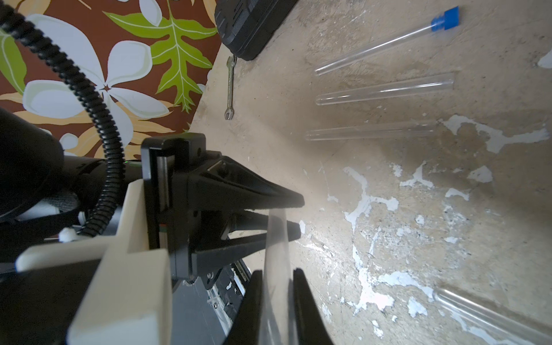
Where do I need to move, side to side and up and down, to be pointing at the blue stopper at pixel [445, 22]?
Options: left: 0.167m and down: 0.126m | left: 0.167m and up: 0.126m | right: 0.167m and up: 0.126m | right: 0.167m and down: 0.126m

right: 0.167m and up: 0.126m

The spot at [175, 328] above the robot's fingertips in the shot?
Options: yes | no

no

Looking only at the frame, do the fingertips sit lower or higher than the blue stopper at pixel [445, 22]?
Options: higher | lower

lower

